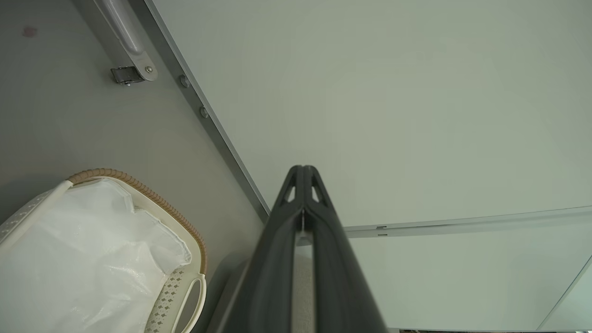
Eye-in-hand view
Operator: What's the camera's distance to point [540, 91] in cm? Round it. Answer in JSON.
Robot: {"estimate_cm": 45}
Operator: Which is farther away in this picture, point [336, 176] or point [84, 71]? Answer in JSON.
Robot: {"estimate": "point [336, 176]"}
Operator: Need depth of point [428, 214] from the camera. Report lengths in cm. Round it. Answer in JSON.
Robot: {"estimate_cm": 74}
Operator: Can you estimate how far point [540, 91] is from point [126, 58] in cm? Round it. Answer in JSON.
Robot: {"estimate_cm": 90}
Operator: How far into the scene is point [126, 58], counting from the camera in cm? Round it. Answer in JSON.
Robot: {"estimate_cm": 49}
Operator: How long would a straight line from point [180, 169] to point [428, 214] be in cm? Round it. Answer in JSON.
Robot: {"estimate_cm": 77}
Operator: how far away is point [455, 126] from the camera in this shot
Report lengths in cm. Round it. Answer in JSON.
Robot: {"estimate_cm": 55}
Operator: How far away does point [180, 169] sit from the point where this was shot in cm? Round it. Answer in JSON.
Robot: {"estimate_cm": 61}
